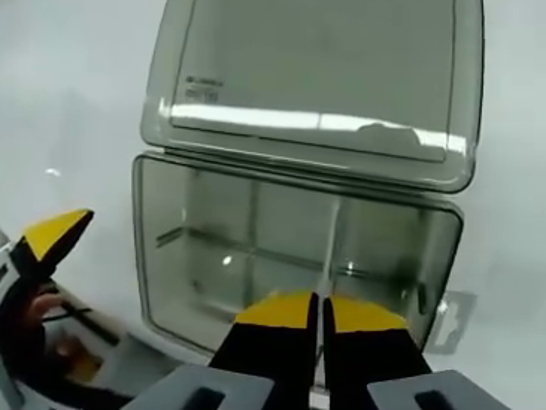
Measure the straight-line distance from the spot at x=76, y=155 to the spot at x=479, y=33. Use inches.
12.2
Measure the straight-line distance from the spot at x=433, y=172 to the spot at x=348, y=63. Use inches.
2.4
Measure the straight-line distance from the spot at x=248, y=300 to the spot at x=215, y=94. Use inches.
5.2
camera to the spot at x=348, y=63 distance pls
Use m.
0.128
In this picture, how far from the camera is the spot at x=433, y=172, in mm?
115
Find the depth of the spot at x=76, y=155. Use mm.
249
